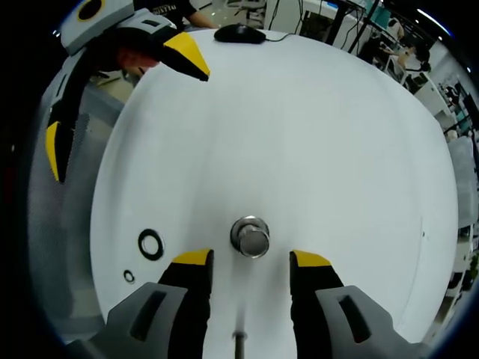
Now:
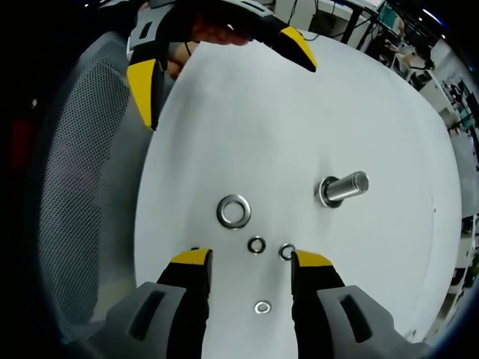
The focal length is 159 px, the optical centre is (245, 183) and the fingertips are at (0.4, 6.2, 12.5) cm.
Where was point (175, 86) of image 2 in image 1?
[123, 110]
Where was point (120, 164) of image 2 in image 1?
[79, 189]
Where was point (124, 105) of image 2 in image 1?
[81, 138]
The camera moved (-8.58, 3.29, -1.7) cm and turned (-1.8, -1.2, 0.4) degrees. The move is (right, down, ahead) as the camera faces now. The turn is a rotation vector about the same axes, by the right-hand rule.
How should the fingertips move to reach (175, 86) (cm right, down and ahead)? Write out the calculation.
In image 1: (123, 110)
Lens distortion: too large to triangulate
Depth ≈ 20.5 cm
Right of the camera ≈ -11.3 cm
Down from the camera ≈ -15.7 cm
From the fingertips = (right, down, depth) - fingertips = (-11.3, -15.7, 20.5) - (0.4, 6.2, 12.5) = (-11.7, -21.9, 8.0) cm
Between the fingers? no
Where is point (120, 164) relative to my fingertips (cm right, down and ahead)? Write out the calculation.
In image 1: (79, 189)
Lens distortion: too large to triangulate
Depth ≈ 16.7 cm
Right of the camera ≈ -16.9 cm
Down from the camera ≈ -2.6 cm
From the fingertips = (right, down, depth) - fingertips = (-16.9, -2.6, 16.7) - (0.4, 6.2, 12.5) = (-17.3, -8.8, 4.2) cm
Between the fingers? no
